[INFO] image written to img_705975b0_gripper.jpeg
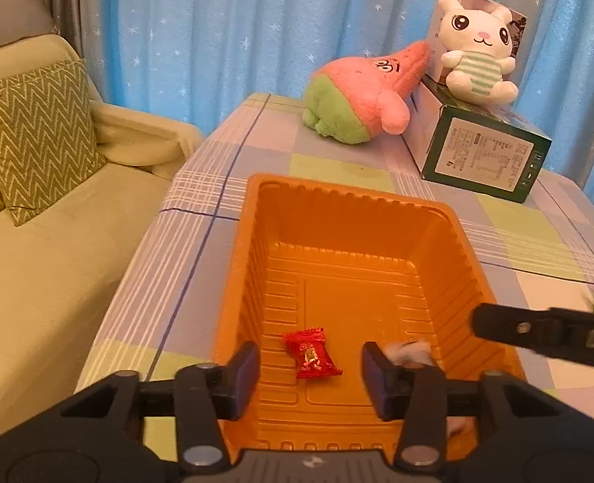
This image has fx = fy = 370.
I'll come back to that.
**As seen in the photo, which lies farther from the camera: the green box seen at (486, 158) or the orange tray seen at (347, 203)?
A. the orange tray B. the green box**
B.

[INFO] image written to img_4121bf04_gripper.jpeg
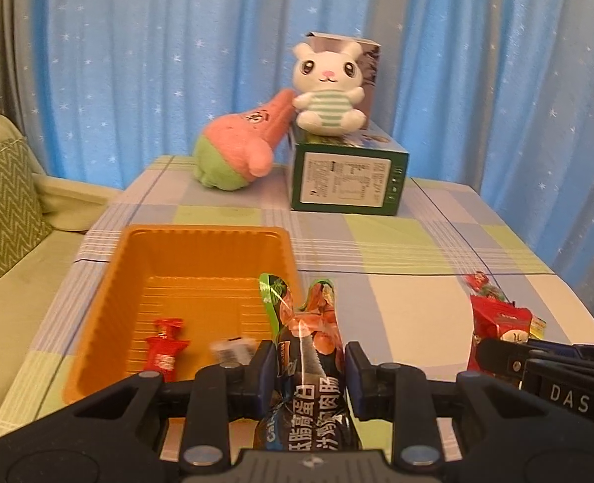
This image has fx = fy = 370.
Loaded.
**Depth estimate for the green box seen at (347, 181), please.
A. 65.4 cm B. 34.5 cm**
A.

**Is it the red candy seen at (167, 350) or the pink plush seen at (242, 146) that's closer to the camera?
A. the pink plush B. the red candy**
B.

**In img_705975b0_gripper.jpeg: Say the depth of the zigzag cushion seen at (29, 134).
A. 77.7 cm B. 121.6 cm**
A.

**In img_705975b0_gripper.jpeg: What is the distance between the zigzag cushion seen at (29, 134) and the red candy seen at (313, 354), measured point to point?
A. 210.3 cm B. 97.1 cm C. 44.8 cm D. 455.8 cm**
B.

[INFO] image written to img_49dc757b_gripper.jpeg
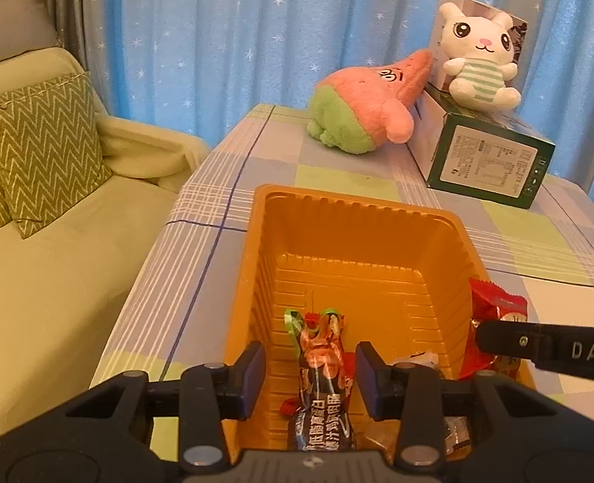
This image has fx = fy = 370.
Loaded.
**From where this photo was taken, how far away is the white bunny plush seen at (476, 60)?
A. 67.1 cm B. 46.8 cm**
B.

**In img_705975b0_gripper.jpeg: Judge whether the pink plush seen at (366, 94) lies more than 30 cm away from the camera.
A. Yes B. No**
A.

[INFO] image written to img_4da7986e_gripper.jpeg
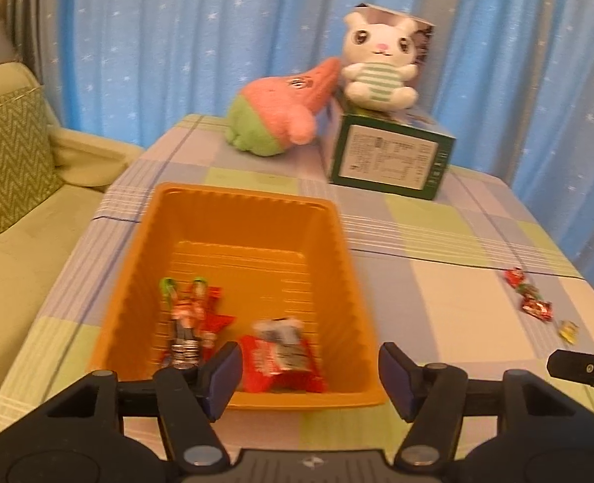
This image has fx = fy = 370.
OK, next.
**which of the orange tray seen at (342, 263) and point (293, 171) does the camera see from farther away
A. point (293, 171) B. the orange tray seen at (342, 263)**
A.

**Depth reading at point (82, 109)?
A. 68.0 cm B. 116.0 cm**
B.

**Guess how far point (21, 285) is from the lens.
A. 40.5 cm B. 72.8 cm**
B.

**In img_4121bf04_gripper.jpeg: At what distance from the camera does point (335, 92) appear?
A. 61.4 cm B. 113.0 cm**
A.

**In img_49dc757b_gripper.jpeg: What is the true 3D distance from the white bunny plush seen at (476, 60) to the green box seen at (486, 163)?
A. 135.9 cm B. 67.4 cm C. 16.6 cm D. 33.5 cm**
C.

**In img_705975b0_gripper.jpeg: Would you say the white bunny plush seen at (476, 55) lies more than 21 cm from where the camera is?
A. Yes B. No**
A.

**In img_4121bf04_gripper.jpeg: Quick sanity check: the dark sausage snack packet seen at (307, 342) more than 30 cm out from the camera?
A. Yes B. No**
B.

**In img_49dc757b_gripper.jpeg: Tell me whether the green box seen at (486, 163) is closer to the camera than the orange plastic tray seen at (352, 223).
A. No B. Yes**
A.

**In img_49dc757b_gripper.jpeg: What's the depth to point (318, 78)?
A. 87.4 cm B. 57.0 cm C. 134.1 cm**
A.

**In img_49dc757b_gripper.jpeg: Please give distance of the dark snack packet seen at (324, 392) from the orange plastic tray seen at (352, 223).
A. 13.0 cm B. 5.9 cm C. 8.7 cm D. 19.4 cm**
D.

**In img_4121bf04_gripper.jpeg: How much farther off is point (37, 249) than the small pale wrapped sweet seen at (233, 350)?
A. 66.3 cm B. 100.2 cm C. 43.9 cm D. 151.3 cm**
A.

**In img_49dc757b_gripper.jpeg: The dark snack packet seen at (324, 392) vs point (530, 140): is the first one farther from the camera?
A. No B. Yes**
A.

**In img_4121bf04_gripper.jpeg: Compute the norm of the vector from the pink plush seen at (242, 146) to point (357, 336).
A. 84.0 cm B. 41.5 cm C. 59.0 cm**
B.

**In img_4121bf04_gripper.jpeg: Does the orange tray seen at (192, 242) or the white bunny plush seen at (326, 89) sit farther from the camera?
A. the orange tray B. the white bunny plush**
B.

